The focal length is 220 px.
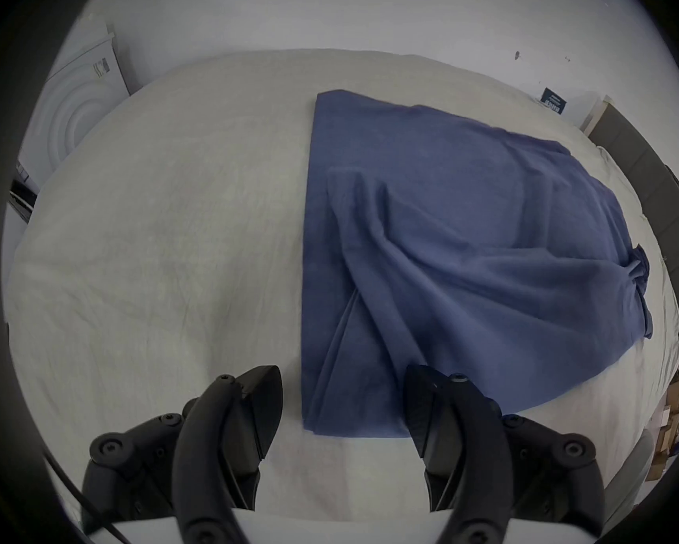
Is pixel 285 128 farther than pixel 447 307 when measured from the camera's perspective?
Yes

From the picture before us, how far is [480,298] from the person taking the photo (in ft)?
0.511

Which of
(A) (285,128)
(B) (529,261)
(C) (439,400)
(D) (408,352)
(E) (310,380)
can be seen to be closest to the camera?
(C) (439,400)

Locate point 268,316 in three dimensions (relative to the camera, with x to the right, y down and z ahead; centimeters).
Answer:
(-4.0, 2.6, 12.2)

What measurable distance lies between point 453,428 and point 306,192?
16.7cm

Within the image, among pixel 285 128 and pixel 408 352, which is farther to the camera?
pixel 285 128

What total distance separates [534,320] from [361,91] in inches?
14.12

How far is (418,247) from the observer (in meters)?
0.163

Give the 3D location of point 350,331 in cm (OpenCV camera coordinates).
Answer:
(0.7, 3.7, 13.4)

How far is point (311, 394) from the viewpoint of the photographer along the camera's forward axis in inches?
4.18

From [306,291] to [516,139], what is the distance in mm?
383

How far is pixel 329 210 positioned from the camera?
0.514 feet

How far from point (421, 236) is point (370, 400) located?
0.125m

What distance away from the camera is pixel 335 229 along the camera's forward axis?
152 millimetres

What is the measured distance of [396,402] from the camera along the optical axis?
12.0 centimetres

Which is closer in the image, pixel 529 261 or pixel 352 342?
pixel 352 342

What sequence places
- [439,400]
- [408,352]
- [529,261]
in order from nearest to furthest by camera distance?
[439,400], [408,352], [529,261]

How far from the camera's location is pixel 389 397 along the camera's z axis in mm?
122

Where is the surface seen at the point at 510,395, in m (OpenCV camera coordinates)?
(0.133, 0.098, 0.124)

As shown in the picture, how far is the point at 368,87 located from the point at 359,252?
298 mm

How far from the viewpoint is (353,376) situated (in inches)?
4.92

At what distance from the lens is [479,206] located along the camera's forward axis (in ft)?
0.637

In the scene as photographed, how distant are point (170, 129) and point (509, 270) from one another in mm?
429
